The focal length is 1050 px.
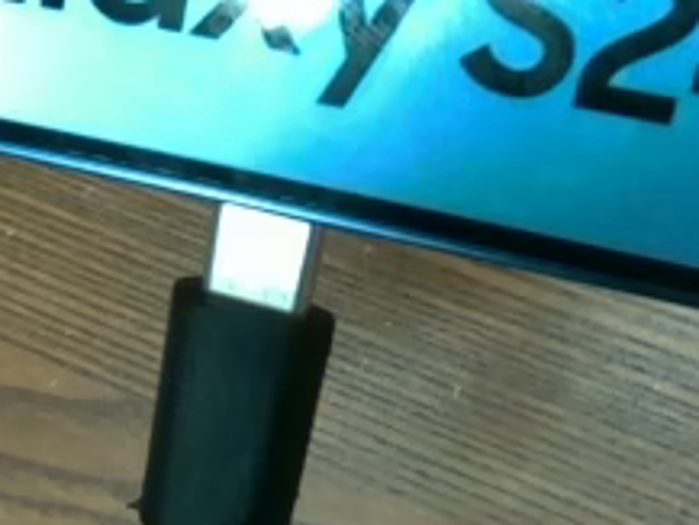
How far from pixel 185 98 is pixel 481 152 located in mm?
19

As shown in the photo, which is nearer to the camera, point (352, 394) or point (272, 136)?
point (272, 136)

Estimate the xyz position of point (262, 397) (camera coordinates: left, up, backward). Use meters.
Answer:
(0.006, -0.010, -0.075)

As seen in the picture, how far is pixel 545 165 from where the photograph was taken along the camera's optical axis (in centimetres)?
6.5

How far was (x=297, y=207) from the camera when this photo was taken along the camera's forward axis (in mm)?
67

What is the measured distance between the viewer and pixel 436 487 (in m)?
0.243

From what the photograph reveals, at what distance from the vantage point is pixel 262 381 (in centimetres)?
7.5

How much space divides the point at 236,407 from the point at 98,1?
29 millimetres

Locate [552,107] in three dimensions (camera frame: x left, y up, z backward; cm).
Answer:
(-1.1, 0.9, -6.4)

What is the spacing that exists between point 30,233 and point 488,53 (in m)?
0.221

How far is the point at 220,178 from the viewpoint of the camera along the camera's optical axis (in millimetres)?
67

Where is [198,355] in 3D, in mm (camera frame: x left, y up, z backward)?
(11, -7, -75)

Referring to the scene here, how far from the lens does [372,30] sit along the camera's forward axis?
2.58 inches

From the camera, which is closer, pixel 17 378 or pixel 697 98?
pixel 697 98

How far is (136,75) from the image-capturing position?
67 mm

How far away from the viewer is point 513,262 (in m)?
0.066

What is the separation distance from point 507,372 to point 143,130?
18.6 centimetres

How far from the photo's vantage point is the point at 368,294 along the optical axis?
0.251m

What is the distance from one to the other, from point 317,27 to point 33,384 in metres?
0.216
